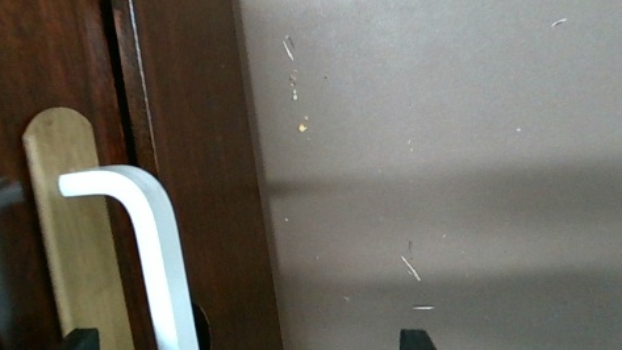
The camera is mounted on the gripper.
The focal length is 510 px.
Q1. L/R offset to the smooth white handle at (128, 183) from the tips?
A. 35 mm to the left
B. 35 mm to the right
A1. A

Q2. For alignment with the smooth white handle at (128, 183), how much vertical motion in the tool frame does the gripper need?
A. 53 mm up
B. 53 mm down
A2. A

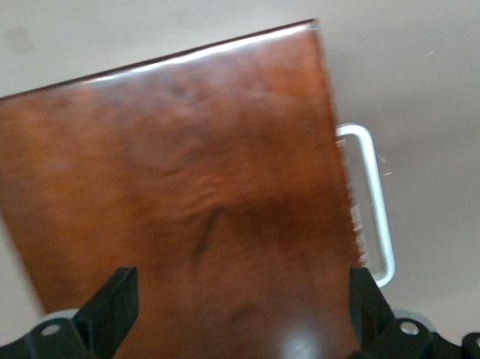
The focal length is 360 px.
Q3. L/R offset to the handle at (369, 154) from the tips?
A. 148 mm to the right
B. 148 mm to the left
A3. A

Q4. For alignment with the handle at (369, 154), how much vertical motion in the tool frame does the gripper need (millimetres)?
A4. 15 mm up.

